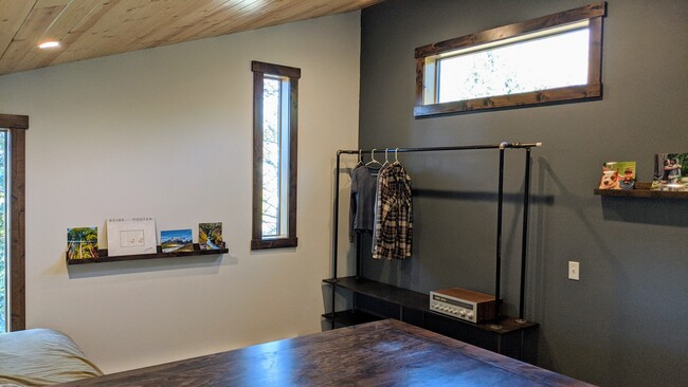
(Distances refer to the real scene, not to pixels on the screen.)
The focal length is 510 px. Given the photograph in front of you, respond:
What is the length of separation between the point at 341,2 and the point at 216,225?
1981mm

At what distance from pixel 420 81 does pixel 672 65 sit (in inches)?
73.0

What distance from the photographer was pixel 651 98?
277 cm

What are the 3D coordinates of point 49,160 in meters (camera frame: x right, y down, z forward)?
(-1.96, -0.22, 3.40)

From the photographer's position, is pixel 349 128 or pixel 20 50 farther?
pixel 349 128

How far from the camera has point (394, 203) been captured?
4000 mm

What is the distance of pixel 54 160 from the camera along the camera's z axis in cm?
342

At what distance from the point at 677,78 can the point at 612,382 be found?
1718 mm

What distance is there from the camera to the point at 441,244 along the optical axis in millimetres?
3990

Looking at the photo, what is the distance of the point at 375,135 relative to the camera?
15.2 feet

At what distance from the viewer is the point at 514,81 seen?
3535 millimetres

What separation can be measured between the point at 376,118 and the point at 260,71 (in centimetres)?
111

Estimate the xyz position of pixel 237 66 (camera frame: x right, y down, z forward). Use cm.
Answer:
(-85, -102, 411)

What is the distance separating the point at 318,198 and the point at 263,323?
3.87 feet

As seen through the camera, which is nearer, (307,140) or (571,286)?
(571,286)

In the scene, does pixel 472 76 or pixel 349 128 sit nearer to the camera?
pixel 472 76

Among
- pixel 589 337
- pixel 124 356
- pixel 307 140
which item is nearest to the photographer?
pixel 589 337

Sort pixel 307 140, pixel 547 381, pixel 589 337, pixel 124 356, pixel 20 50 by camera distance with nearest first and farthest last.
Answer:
1. pixel 547 381
2. pixel 20 50
3. pixel 589 337
4. pixel 124 356
5. pixel 307 140

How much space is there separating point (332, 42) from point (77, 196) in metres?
2.47

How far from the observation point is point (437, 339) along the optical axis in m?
2.18

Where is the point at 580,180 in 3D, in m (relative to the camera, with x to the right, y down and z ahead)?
(1.42, -0.08, 3.08)

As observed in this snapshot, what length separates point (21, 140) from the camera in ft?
10.8

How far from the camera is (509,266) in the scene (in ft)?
11.5
